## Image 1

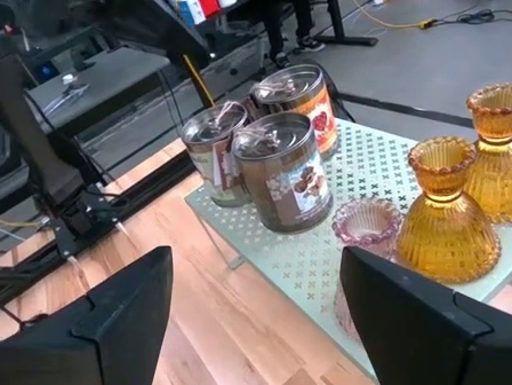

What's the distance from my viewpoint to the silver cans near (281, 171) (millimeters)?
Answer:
314 millimeters
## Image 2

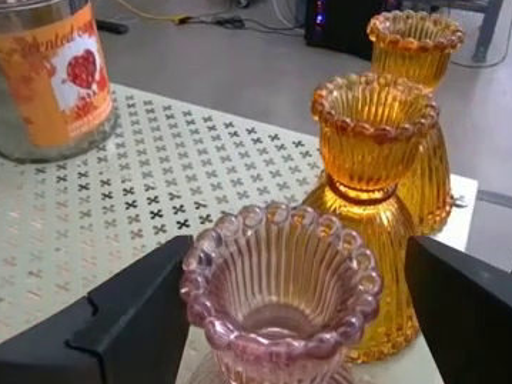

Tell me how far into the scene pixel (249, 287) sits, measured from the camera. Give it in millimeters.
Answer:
105 millimeters
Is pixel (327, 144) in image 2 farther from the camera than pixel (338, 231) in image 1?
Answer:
no
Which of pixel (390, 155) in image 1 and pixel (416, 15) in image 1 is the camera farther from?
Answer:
pixel (416, 15) in image 1
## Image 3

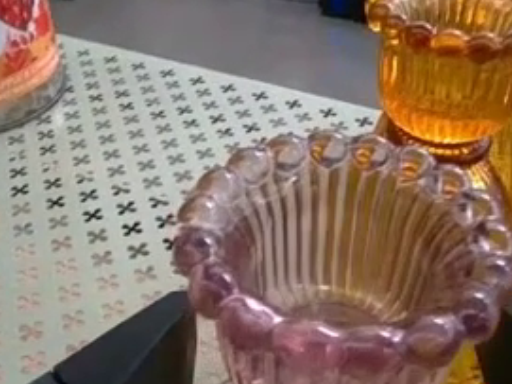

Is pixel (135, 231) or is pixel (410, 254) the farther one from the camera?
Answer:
pixel (135, 231)
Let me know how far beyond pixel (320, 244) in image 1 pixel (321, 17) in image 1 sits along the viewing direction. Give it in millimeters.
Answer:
3258 millimeters
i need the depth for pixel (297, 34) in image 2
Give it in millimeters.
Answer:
2867 millimeters
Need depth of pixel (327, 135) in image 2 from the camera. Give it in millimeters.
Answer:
138 millimeters
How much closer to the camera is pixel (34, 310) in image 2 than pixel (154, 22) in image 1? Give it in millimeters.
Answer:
92 millimeters
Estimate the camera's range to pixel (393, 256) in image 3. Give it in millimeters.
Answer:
98 millimeters
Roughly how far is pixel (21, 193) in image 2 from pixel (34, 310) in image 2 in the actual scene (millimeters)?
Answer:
82 millimeters
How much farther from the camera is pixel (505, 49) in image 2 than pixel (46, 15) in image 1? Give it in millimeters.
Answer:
2475 millimeters
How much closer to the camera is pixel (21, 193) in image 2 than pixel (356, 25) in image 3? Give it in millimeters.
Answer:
2423 millimeters
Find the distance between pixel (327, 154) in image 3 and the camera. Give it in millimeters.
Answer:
96 millimeters
